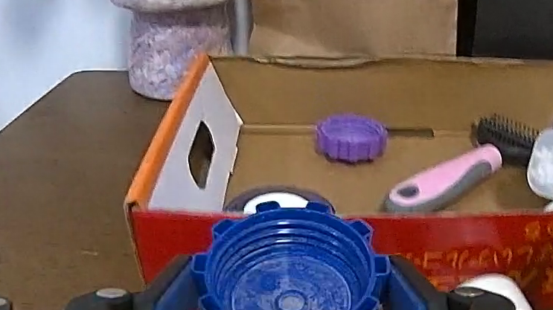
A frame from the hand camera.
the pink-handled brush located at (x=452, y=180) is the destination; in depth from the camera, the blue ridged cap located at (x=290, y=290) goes farther
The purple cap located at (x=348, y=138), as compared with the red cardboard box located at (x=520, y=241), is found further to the left in the image.
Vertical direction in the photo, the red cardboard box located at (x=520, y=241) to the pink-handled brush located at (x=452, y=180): up.
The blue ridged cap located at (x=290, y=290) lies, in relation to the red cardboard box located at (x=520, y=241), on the left side of it in the image.
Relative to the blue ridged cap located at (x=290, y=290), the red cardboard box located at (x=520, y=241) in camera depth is farther.
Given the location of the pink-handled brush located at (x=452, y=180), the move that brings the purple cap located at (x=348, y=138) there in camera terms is 65mm right, 28mm down and 54mm back.
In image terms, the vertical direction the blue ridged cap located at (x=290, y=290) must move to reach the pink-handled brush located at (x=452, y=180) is up.
